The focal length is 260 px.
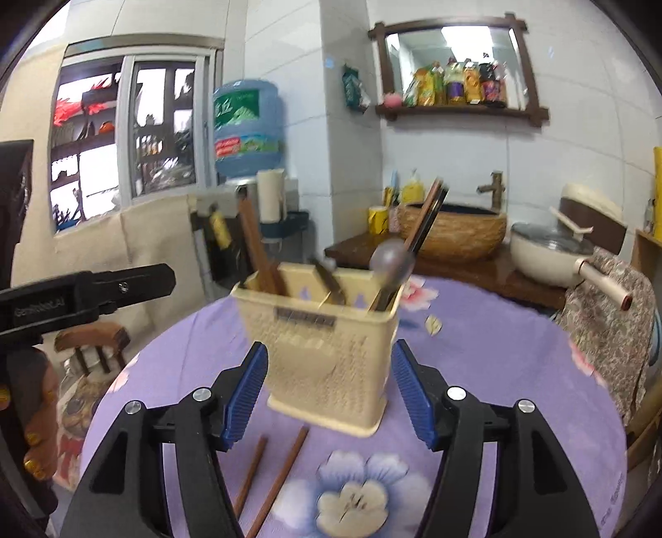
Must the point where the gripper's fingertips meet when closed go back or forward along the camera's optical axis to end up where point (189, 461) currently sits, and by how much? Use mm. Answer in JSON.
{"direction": "back", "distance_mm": 84}

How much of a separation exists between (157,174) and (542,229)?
1.458 metres

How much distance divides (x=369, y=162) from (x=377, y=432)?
3.450ft

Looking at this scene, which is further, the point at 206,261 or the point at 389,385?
the point at 206,261

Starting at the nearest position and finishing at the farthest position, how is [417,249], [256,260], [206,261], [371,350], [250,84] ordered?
[371,350] < [417,249] < [256,260] < [250,84] < [206,261]

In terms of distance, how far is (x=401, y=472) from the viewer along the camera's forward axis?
0.600 ft

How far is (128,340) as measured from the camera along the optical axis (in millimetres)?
410

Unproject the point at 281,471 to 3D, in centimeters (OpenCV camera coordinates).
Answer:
(-4.7, 18.4, 19.0)

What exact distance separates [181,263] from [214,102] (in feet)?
2.199

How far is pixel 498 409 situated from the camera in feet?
0.222

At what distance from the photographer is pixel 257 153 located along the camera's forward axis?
2.608 ft

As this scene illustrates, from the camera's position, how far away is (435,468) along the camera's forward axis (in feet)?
0.584

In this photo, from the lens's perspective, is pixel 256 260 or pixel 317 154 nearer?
pixel 256 260

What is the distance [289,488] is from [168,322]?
3.304ft

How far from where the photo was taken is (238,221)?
30.61 inches

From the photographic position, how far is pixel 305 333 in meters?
0.198

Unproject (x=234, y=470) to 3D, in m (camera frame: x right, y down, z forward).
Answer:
(-0.095, 0.190, 0.186)

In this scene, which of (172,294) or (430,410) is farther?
(172,294)

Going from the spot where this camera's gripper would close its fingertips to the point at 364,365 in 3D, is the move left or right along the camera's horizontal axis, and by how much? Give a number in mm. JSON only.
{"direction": "right", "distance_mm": 26}

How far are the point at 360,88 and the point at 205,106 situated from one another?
2.244 ft

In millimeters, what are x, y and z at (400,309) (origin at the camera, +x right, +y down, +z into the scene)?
(132, 57, 466)

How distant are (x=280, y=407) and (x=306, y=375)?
0.278ft

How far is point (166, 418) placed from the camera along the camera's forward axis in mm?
63

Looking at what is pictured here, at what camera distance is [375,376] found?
0.194 m

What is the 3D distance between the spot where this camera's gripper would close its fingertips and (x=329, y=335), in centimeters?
6.0

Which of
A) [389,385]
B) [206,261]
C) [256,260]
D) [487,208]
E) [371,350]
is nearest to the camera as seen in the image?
[371,350]

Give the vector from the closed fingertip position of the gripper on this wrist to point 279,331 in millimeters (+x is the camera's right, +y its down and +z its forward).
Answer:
(-44, 8, 80)
